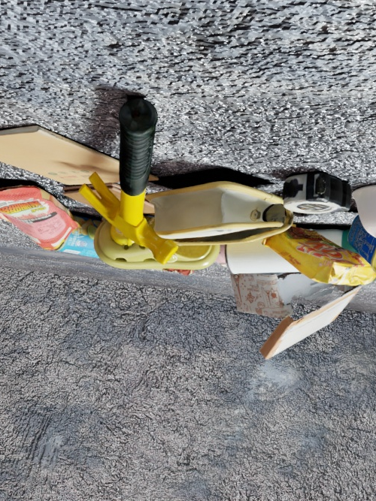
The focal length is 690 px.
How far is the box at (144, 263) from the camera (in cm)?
116.6
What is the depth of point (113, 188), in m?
0.959
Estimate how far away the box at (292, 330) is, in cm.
119.1
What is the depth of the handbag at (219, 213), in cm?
85.4
